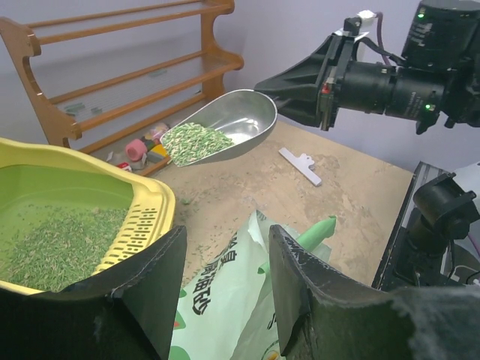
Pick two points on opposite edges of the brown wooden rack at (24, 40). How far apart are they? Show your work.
True span ≈ 50.3 cm
Opposite edges: (24, 87), (242, 66)
Span in pixels = sqrt((242 - 24)^2 + (87 - 66)^2) = 219 px
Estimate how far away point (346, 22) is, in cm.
38.4
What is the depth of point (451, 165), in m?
0.728
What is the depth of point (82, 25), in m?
0.528
